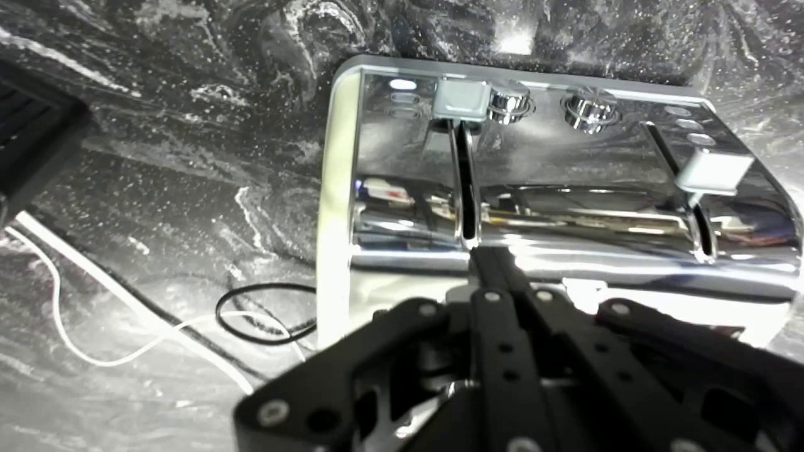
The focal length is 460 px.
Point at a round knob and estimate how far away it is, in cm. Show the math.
Location: (509, 101)
Endpoints: (506, 123), (512, 80)
Apparent size = √((512 − 506)² + (123 − 80)²) = 43 px
Real size ≈ 2.8 cm
Distance from the camera = focal length × real size ÷ apparent size = 460 × 2.8 ÷ 43 = 30.0 cm
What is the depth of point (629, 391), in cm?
8.4
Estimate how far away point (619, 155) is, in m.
0.274
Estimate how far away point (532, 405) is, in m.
0.079
